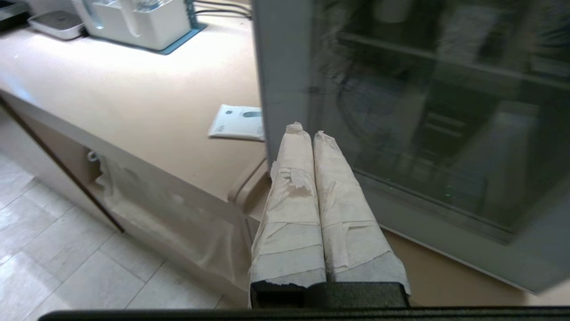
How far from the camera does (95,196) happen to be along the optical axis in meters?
1.142

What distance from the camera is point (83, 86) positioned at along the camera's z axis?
0.708 m

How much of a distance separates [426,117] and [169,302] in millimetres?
1268

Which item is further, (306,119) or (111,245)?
(111,245)

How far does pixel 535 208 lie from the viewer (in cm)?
25.6

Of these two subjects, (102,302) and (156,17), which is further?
(102,302)

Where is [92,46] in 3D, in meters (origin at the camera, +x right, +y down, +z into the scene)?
(-0.580, -0.343, 0.856)

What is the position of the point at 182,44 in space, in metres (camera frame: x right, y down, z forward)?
(-0.303, -0.339, 0.837)

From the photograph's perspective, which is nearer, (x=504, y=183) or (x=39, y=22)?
(x=504, y=183)

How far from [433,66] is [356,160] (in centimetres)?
13.7

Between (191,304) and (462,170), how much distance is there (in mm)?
1196

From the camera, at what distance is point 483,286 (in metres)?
0.361

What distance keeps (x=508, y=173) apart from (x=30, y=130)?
1.183 meters

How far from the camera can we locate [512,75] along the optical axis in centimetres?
20.2

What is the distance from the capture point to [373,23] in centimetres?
22.6

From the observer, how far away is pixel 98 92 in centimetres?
68.7

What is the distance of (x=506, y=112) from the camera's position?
220 mm
